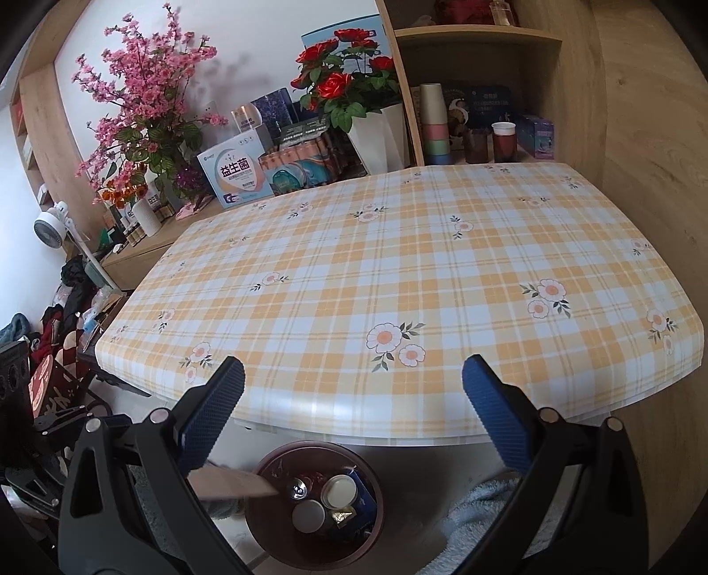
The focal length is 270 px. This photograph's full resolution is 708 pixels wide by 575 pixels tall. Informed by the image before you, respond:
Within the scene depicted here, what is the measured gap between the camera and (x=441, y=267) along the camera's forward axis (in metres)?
0.352

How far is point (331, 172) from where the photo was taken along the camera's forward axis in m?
0.708

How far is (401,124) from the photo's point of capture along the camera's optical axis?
604mm

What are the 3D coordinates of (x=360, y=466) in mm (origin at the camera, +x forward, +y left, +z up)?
(387, -10, -310)

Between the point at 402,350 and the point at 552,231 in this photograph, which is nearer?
the point at 402,350

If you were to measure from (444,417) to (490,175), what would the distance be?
523 millimetres

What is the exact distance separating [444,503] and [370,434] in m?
0.499

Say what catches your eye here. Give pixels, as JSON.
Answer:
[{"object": "bin", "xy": [269, 540]}]

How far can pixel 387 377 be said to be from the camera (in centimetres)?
25.8

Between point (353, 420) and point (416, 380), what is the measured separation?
0.072 meters

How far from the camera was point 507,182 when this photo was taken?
48.6 centimetres

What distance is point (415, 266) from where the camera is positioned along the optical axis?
0.366 metres

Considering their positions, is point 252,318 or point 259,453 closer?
point 252,318

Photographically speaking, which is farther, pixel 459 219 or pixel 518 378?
pixel 459 219

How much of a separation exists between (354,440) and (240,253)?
441 mm

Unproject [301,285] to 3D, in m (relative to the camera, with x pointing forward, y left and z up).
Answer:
(0.400, 0.080, -0.003)

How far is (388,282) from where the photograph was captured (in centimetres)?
35.8

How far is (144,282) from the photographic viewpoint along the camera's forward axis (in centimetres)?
61.3
